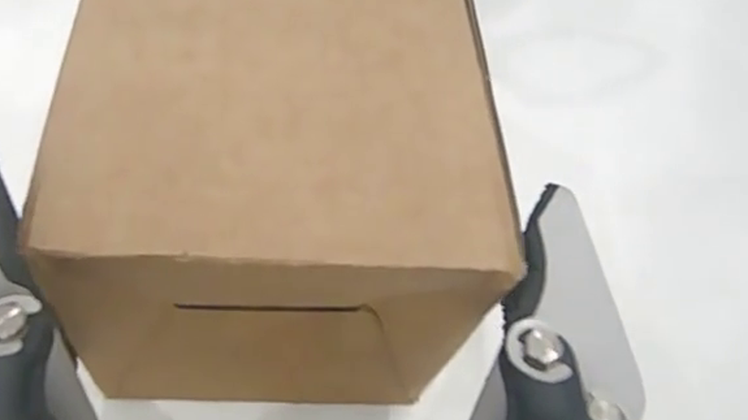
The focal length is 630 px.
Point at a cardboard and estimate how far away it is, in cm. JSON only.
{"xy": [275, 200], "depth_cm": 9.6}
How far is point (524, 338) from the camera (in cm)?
8.9
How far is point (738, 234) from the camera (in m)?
0.197
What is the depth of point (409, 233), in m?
0.094
